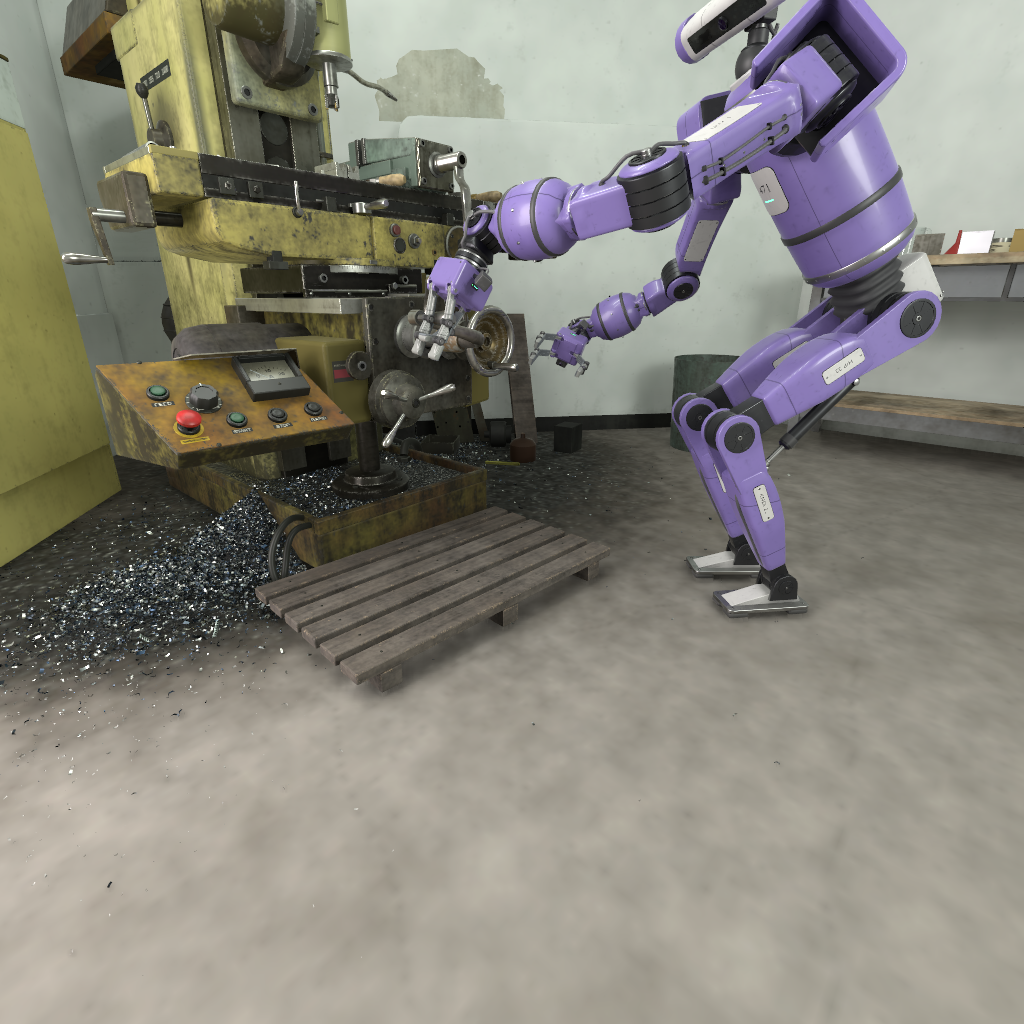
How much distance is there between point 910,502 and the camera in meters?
2.10

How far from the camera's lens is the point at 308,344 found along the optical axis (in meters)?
1.35

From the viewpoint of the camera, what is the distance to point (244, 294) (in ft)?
5.66

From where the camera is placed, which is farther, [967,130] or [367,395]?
[967,130]

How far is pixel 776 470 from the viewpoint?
248.8cm

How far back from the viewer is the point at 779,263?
3056mm

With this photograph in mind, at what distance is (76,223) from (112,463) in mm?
1251

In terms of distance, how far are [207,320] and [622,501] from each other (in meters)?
1.58

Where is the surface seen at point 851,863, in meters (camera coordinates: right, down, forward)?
(0.466, 0.483, 0.767)

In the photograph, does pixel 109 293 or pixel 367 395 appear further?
pixel 109 293

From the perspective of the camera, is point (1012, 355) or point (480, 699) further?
point (1012, 355)

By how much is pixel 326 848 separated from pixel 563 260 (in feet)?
9.20

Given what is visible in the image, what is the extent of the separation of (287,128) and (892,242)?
5.465 feet

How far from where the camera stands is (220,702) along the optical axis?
3.513 feet

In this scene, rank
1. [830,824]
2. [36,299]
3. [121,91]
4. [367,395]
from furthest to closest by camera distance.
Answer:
[121,91], [36,299], [367,395], [830,824]

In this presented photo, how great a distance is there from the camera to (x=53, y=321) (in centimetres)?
186.8

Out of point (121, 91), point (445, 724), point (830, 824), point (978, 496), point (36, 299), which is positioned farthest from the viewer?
point (121, 91)

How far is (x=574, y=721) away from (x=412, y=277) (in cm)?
129.8

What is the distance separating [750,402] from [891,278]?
37.7cm

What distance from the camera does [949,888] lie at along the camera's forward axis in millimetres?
734

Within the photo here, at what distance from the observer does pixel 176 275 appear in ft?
6.39

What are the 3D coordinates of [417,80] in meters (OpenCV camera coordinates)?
(-0.446, -2.035, 2.633)

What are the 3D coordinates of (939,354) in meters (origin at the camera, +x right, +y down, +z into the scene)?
(2.147, -0.791, 2.803)
